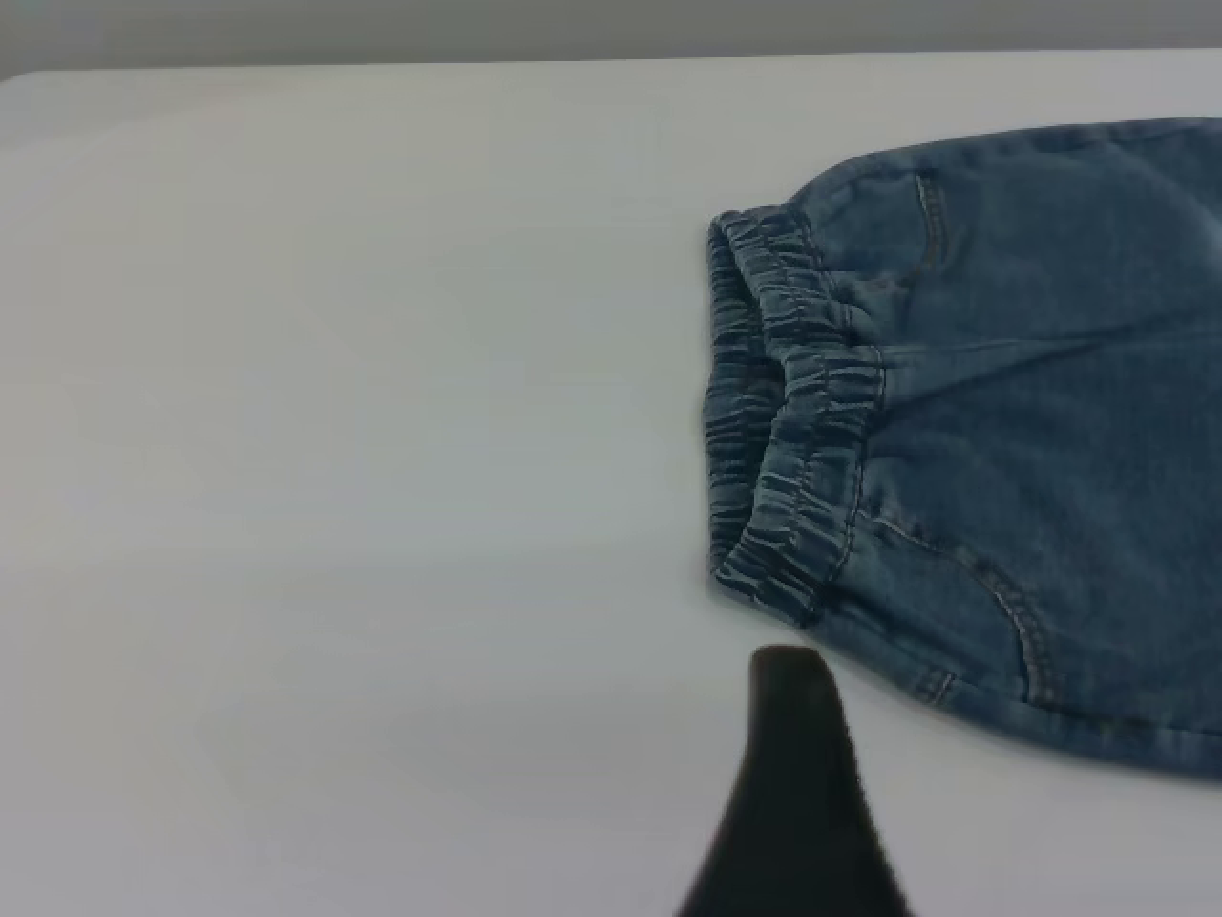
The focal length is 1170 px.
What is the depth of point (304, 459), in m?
0.531
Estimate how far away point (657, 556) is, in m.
0.501
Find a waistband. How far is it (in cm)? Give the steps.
Position in the image: (783, 478)
Edges: (705, 414), (871, 418)
Size in the image = sqrt((871 - 705)^2 + (418 - 414)^2) = 166 px
Actual size: about 7.5 cm
Depth = focal length * actual size / size in the image = 1170 * 7.5 / 166 = 52.9 cm
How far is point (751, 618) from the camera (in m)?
0.484
